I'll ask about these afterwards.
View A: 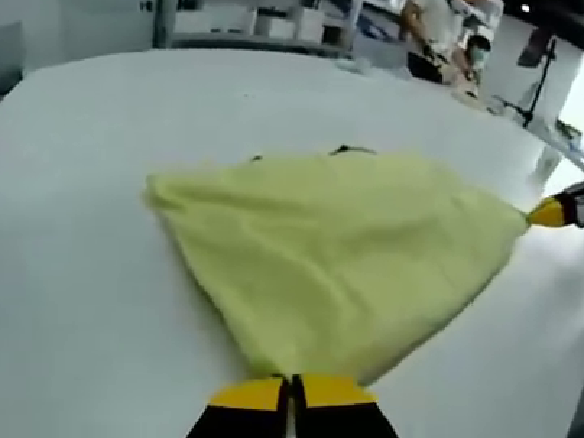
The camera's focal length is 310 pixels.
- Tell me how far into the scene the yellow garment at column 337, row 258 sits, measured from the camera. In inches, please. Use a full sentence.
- The distance between the lens and the yellow garment at column 337, row 258 is 7.5 inches.
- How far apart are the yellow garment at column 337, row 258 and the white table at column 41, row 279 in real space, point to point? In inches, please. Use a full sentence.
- The distance separating the yellow garment at column 337, row 258 and the white table at column 41, row 279 is roughly 7.8 inches.
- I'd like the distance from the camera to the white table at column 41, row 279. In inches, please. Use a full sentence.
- From where the picture was taken, the white table at column 41, row 279 is about 5.9 inches away.
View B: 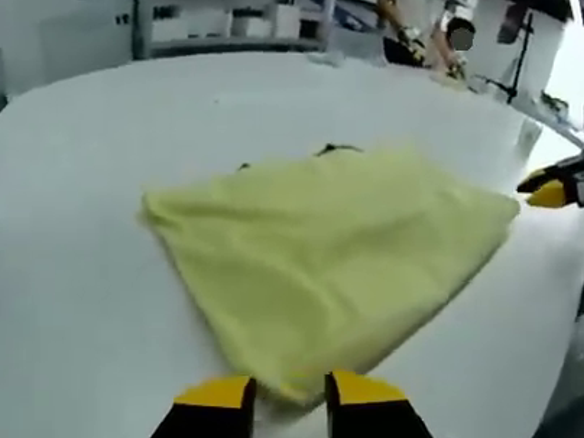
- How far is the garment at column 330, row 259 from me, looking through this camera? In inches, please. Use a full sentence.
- Seen from the camera, the garment at column 330, row 259 lies at a depth of 8.2 inches.
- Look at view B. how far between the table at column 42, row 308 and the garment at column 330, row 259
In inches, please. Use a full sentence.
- As the crow flies, the table at column 42, row 308 to the garment at column 330, row 259 is 8.3 inches.
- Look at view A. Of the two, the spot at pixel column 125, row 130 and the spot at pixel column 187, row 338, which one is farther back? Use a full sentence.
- Of the spot at pixel column 125, row 130 and the spot at pixel column 187, row 338, the more remote from the camera is the spot at pixel column 125, row 130.
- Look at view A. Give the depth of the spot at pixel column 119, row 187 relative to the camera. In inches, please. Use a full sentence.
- From where the picture was taken, the spot at pixel column 119, row 187 is about 9.4 inches away.
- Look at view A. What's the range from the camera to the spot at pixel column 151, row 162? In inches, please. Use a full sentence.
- Measured from the camera, the spot at pixel column 151, row 162 is 10.9 inches away.
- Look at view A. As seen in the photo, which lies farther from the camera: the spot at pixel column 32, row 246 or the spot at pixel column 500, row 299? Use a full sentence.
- Measured from the camera, the farther of the spot at pixel column 32, row 246 and the spot at pixel column 500, row 299 is the spot at pixel column 500, row 299.
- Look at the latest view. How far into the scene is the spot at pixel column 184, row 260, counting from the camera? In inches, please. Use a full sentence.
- The spot at pixel column 184, row 260 lies at roughly 8.2 inches from the camera.
